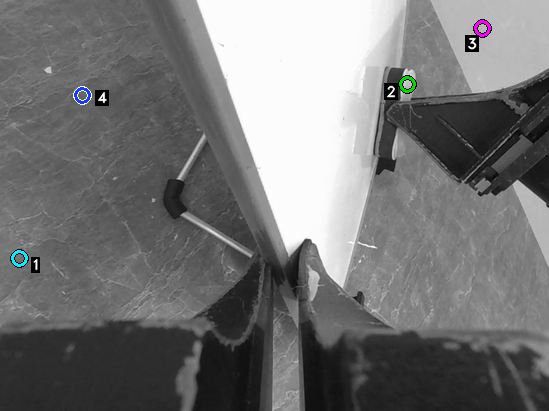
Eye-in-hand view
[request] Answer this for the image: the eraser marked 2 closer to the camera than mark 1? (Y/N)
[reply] N
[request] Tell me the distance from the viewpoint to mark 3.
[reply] 54.3cm
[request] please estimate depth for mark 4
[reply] 23.1cm
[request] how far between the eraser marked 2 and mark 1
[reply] 28.1cm
